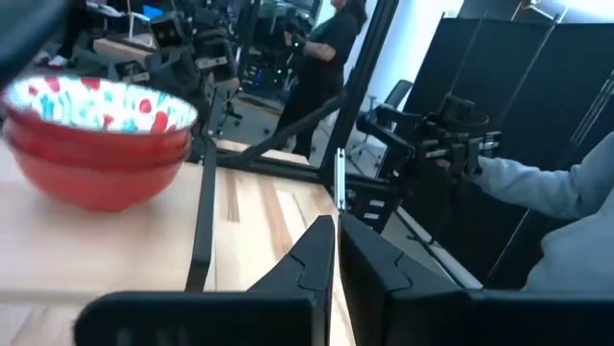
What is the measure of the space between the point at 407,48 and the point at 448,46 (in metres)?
0.947

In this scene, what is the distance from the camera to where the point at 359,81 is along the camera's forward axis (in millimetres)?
711

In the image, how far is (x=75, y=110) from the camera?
0.250 metres

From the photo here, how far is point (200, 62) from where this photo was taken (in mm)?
493

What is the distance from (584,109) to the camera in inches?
64.90

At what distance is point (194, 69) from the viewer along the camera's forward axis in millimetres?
496

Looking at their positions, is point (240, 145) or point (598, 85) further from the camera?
point (598, 85)

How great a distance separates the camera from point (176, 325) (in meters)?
0.036

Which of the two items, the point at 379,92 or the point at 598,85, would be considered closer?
the point at 598,85

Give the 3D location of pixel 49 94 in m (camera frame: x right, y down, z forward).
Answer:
(-0.197, -0.062, 0.233)

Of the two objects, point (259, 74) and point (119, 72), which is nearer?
point (119, 72)

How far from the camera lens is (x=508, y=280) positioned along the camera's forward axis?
202.9cm

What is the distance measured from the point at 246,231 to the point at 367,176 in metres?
0.481

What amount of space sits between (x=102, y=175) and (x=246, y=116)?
3563mm

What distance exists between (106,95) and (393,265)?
292mm

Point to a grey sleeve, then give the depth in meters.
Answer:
(555, 192), 0.675 meters

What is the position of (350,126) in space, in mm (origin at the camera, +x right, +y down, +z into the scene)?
(101, -122, 761)

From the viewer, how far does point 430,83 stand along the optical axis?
2637 mm
